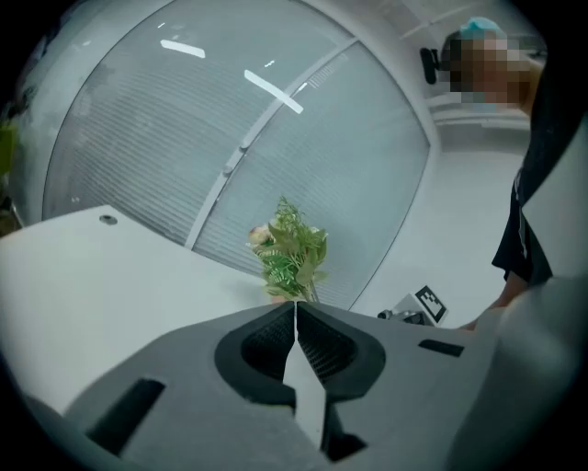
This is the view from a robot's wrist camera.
The distance from the camera to the surface at (358, 200) comes out to 70cm.
The distance from the camera to the surface at (356, 152) comes out to 62cm.
The distance from the camera to the surface at (317, 222) comes out to 65cm.
The distance from the camera to the surface at (225, 141) comes out to 42cm.
The distance from the camera to the surface at (238, 216) comes out to 52cm.
The distance from the camera to the surface at (358, 174) comes out to 66cm.
distance from the surface at (238, 216) to the surface at (358, 174) is roughly 62cm
